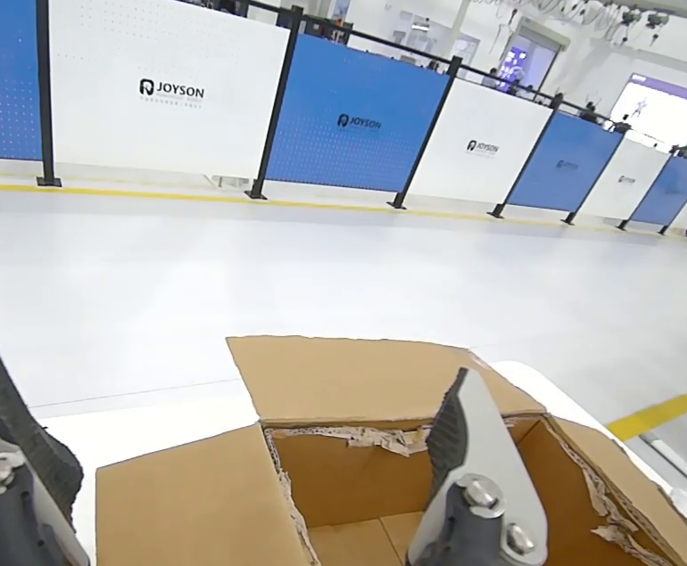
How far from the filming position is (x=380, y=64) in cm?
330.1

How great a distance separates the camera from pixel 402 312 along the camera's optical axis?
2430 millimetres

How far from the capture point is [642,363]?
2.94 m

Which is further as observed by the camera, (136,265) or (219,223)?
(219,223)

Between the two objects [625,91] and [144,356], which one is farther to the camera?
[625,91]

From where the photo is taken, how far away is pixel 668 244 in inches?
245.85

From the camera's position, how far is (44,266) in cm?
162.1

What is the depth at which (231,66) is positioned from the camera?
2697 mm

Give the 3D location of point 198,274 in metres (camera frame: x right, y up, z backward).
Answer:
(-0.690, 0.050, -2.018)

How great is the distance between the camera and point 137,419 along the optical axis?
44.7cm

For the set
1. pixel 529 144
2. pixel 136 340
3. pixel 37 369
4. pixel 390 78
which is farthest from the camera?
pixel 529 144

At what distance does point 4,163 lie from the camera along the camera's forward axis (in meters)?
2.15

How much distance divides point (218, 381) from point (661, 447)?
6.689 ft

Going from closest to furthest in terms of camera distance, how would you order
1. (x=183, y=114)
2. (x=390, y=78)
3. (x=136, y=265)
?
(x=136, y=265), (x=183, y=114), (x=390, y=78)

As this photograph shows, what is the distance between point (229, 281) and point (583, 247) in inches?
162.77

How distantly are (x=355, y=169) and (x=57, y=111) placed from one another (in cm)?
217.3

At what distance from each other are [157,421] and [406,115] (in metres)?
3.54

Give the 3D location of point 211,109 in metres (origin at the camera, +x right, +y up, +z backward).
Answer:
(-0.818, 1.098, -2.745)

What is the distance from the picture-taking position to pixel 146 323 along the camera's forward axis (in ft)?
5.12

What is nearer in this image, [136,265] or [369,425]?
[369,425]

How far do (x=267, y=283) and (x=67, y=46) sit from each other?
163.1 cm

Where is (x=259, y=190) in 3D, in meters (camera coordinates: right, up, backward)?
(-0.614, 0.684, -3.224)

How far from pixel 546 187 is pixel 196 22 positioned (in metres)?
3.79
